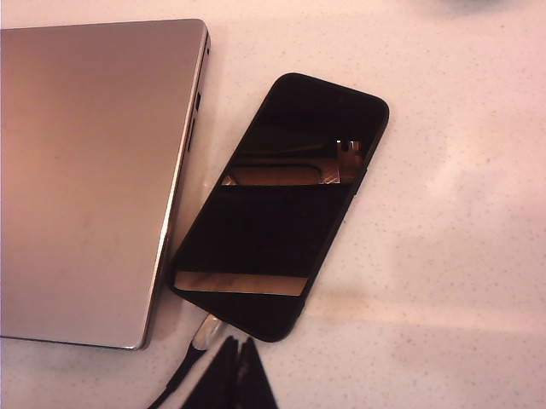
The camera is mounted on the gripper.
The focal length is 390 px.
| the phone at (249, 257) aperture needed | 8.0 cm |
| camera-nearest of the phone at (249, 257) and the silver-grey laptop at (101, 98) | the phone |
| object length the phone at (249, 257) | 16.6 cm |
